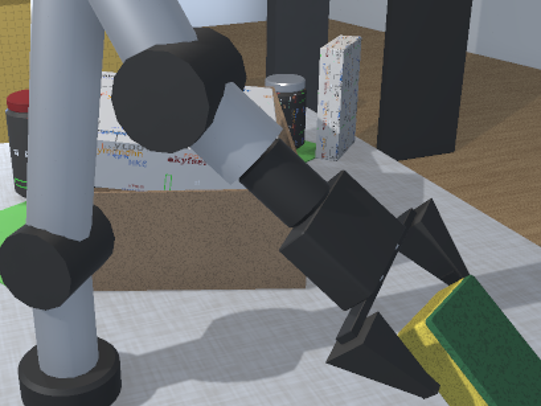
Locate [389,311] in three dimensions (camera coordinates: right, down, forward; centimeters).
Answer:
(12.4, 11.4, 82.6)

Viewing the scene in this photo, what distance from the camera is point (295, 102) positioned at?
1.22 meters

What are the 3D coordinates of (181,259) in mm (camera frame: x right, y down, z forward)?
(-97, 63, 830)

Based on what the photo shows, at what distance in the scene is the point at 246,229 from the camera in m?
0.82

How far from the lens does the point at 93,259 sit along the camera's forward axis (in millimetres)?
612

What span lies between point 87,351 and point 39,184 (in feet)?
0.54

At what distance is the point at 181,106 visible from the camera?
479 mm

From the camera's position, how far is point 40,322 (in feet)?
2.05

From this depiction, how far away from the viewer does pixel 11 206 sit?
1.03 metres

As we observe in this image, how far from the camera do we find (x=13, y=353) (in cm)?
72.9

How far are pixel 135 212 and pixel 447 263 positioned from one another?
0.36 metres

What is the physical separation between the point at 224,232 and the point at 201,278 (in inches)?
2.45

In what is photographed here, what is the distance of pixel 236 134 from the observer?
19.49 inches

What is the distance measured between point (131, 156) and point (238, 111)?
0.34 m

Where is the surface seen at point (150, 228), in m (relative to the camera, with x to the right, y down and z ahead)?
(-0.130, 0.027, 0.811)

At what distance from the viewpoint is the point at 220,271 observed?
2.757 ft
